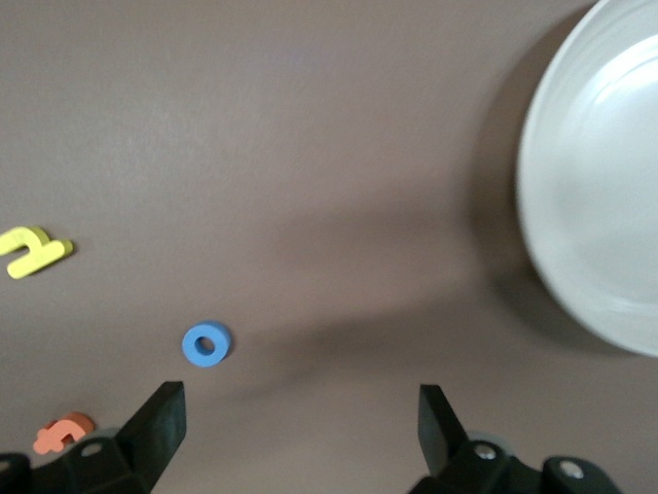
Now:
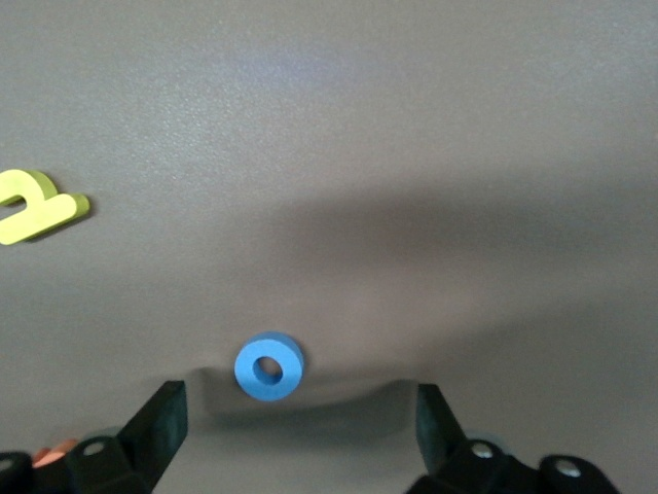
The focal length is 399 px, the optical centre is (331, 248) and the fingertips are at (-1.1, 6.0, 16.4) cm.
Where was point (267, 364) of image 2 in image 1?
[204, 341]
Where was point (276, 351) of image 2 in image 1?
[209, 332]
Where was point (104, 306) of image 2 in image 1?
[87, 315]
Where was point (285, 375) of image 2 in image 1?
[216, 348]
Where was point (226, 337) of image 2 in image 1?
[175, 326]
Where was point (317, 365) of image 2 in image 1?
[240, 340]
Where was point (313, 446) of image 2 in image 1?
[241, 395]
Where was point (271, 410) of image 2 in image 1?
[208, 372]
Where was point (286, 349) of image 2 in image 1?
[216, 331]
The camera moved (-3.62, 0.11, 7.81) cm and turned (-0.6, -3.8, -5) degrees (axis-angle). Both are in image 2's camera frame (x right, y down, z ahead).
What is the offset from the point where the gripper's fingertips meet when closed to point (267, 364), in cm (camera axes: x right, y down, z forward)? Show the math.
Match in image 1: (204, 341)
Lens distortion: small
Corrected for the turn = (204, 341) rotated by (0.6, 3.8, 5) degrees = (226, 325)
Disparity in x = 226 - 267 = -41 px
Pixels from centre = 226 - 331 = -105 px
Depth = (focal length · move right - pixels from centre · move ahead) / disparity = (399 · (-3.62) - (-105) · 7.81) / (-41) = (-1444.38 - (-820.05)) / (-41) = -624.33 / (-41) = 15.2 cm
Right of the camera = (x - centre x) · depth / focal length = (267 - 331) · 15.2 / 399 = -2.4 cm
Down from the camera = (y - centre y) · depth / focal length = (364 - 248) · 15.2 / 399 = 4.4 cm
From the fingertips = (right, down, depth) - fingertips = (-2.4, 4.4, 15.2) - (-1.1, 6.0, 16.4) = (-1.3, -1.6, -1.2) cm
Between the fingers? maybe
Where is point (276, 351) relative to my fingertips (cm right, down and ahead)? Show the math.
Match in image 1: (209, 332)
Lens distortion: small
Corrected for the turn = (209, 332) rotated by (0.6, 3.8, 5) degrees = (231, 317)
Disparity in x = 231 - 276 = -45 px
Pixels from centre = 231 - 331 = -100 px
Depth = (focal length · move right - pixels from centre · move ahead) / disparity = (399 · (-3.62) - (-100) · 7.81) / (-45) = (-1444.38 - (-781)) / (-45) = -663.38 / (-45) = 14.7 cm
Right of the camera = (x - centre x) · depth / focal length = (276 - 331) · 14.7 / 399 = -2.0 cm
Down from the camera = (y - centre y) · depth / focal length = (351 - 248) · 14.7 / 399 = 3.8 cm
From the fingertips = (right, down, depth) - fingertips = (-2.0, 3.8, 14.7) - (-1.1, 6.0, 16.4) = (-0.9, -2.2, -1.7) cm
Between the fingers? no
